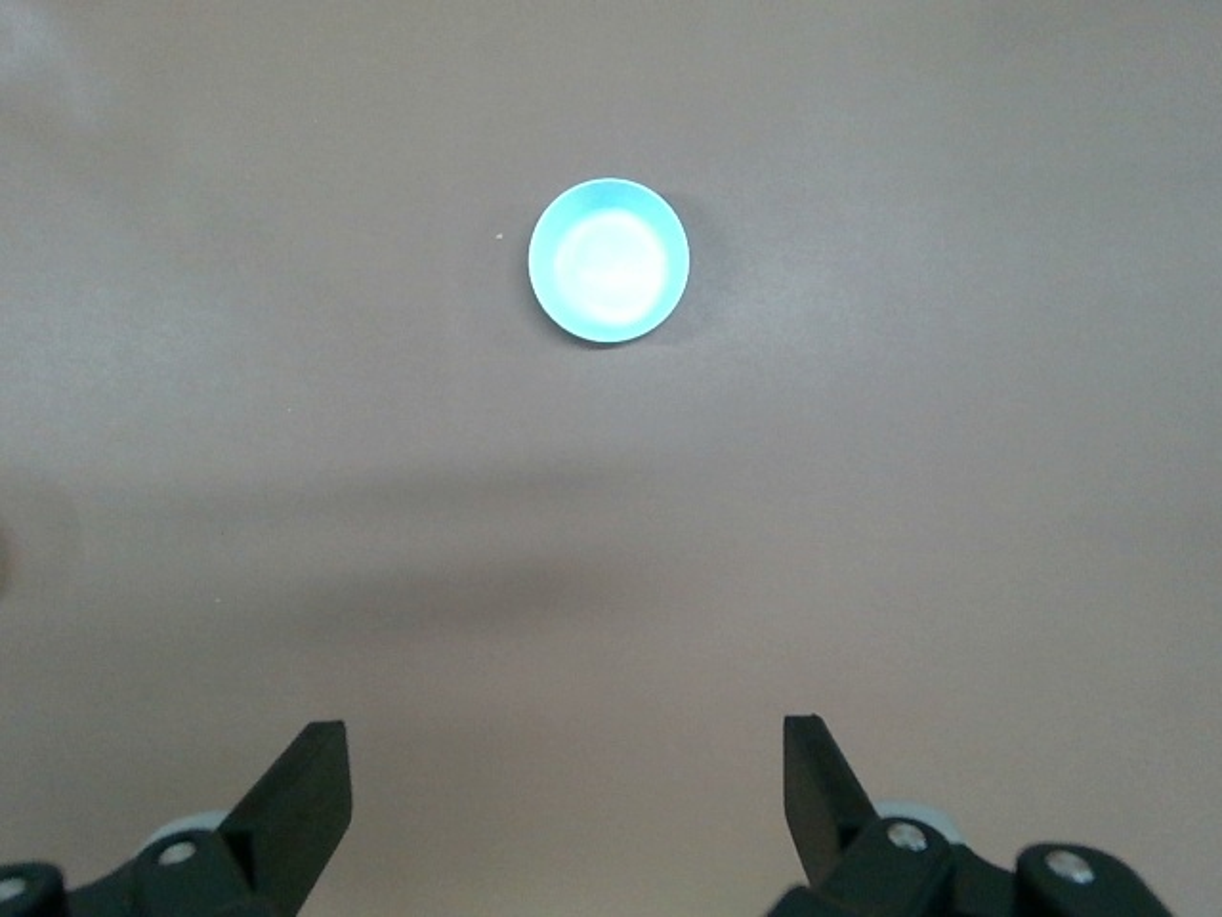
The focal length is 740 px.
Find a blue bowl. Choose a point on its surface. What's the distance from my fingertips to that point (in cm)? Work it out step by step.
Where the fingertips would meet: pixel (567, 730), depth ≈ 16.4 cm
Blue bowl: pixel (608, 243), depth ≈ 58.9 cm
Forward = object depth - fingertip depth = 58.9 - 16.4 = 42.5 cm
Right of the fingertips ≈ 0.5 cm
Down from the fingertips ≈ -23.3 cm
Total distance = sqrt(forward^2 + right^2 + down^2) = sqrt(42.5^2 + 0.5^2 + (-23.3)^2) = 48.5 cm
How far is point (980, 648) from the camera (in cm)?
62.2
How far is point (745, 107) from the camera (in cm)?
57.6
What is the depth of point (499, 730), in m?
0.635
